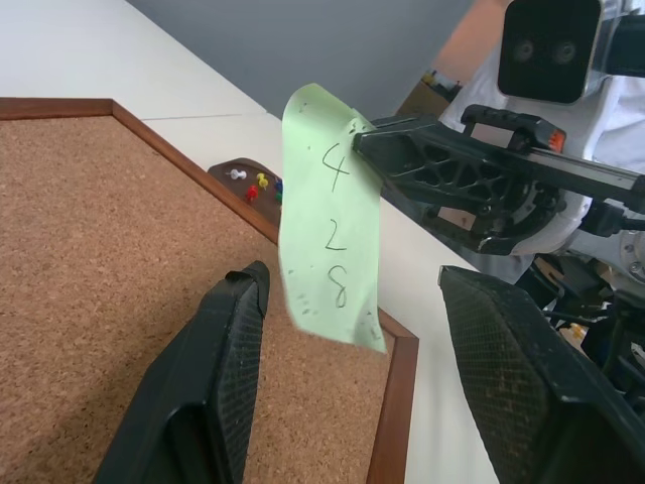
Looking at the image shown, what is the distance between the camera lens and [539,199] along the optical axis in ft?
0.548

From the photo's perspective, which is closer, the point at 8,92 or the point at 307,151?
the point at 307,151

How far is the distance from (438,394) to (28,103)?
0.316m

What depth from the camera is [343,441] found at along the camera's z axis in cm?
17.9

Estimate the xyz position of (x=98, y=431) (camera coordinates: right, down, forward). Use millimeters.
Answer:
(-72, 60, 125)

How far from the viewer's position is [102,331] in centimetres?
15.1

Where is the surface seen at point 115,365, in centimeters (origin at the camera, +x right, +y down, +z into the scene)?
(-7.6, 4.4, 14.4)

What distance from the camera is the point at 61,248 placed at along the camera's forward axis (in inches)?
6.66

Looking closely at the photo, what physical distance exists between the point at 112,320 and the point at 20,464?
0.191ft

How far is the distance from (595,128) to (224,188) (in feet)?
0.739

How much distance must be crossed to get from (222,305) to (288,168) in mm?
51

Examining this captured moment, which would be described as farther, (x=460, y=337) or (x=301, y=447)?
(x=301, y=447)

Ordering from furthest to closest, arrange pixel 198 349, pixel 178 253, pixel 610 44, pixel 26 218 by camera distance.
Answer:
1. pixel 178 253
2. pixel 26 218
3. pixel 610 44
4. pixel 198 349

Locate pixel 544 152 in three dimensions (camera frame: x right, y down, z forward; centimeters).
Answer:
(8.8, -3.6, 15.7)

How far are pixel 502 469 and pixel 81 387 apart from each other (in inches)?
5.07

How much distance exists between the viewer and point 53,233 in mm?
172

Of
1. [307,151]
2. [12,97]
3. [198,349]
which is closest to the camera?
[198,349]

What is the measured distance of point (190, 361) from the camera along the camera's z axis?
2.59 inches

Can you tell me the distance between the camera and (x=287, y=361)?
0.197 meters

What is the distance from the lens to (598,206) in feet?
0.580

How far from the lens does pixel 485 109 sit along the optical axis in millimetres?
169

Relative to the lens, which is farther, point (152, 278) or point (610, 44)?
point (152, 278)

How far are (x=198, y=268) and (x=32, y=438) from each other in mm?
108
